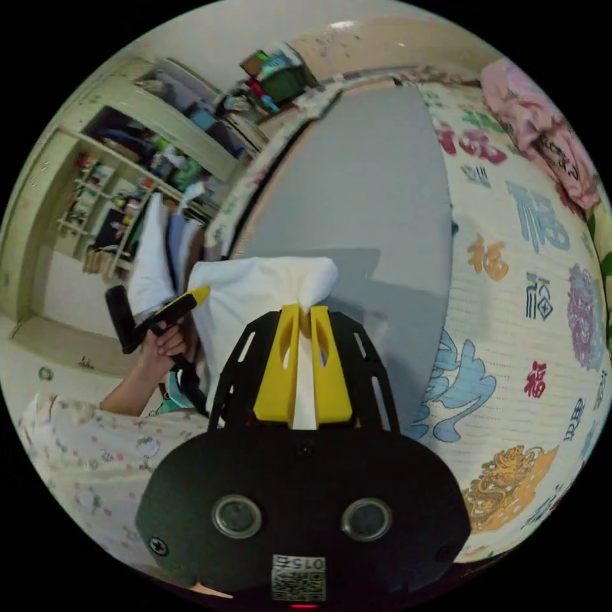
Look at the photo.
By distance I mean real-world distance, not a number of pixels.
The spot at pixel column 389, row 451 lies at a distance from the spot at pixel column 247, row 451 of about 4 centimeters.
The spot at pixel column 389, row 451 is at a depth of 4 centimeters.
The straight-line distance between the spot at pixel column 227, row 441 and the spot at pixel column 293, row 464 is 2 centimeters.
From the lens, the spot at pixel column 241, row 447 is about 4 centimeters away.
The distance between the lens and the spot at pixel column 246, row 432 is 5 centimeters.
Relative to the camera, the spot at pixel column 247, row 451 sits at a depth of 4 centimeters.
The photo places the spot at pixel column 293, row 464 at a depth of 4 centimeters.
